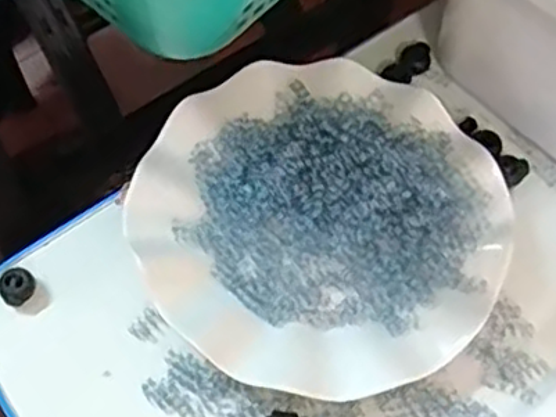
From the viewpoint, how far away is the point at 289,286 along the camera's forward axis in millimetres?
414

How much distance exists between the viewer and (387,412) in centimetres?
39.5

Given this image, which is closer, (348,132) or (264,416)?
(264,416)

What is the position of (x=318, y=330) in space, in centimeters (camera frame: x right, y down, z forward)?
(1.9, 5.9, 40.4)

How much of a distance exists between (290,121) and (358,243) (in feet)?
0.252

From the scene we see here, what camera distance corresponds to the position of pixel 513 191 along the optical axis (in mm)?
455

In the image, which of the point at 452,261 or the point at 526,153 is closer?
the point at 452,261

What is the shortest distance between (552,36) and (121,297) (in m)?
0.251

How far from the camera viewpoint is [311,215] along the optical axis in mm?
422

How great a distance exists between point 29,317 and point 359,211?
175 mm

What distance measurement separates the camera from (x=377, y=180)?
42.2cm

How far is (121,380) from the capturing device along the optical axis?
0.392m

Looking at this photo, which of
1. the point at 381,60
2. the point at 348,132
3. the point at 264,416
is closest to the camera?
the point at 264,416

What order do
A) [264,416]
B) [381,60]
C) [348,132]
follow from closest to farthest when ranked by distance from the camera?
1. [264,416]
2. [348,132]
3. [381,60]

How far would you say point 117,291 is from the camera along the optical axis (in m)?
0.408

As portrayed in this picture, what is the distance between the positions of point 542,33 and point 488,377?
174mm

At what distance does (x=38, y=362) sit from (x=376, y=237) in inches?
7.04

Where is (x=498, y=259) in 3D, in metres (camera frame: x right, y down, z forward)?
(0.108, 0.025, 0.412)

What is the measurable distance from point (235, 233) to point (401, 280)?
86mm

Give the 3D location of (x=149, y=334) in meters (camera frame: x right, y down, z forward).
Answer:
(-0.063, 0.062, 0.401)

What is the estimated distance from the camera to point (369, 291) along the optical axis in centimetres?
41.5

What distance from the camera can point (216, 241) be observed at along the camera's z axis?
16.52 inches

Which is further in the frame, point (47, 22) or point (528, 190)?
point (47, 22)
